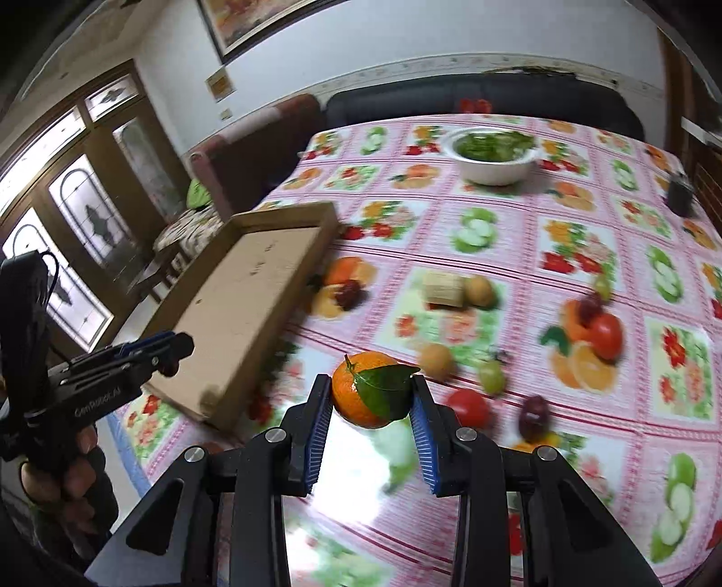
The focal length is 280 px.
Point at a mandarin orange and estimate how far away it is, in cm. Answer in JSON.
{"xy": [361, 395], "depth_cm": 10.1}
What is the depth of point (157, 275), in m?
1.379
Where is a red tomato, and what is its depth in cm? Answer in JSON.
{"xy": [605, 335], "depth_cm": 14.9}
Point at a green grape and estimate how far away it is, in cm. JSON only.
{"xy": [491, 377], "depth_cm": 16.8}
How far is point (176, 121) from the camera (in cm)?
200.4
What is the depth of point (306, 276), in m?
0.296
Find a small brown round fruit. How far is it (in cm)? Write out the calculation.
Location: (479, 290)
Edges: (476, 274), (485, 310)
Size in the image = √((485 − 476)² + (310 − 274)²) = 37 px
Actual size ≈ 3.1 cm
Distance from the camera = focal length × actual size ÷ size in the image = 280 × 3.1 ÷ 37 = 23.5 cm
